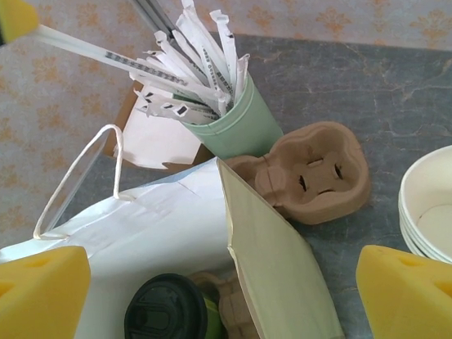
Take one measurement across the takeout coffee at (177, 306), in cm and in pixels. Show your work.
True span ≈ 10.0 cm
Endpoints: (128, 306), (217, 306)
Apparent span = 217 − 128 = 89 px
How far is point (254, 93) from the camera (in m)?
0.389
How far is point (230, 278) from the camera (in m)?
0.393
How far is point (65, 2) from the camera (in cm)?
61.3
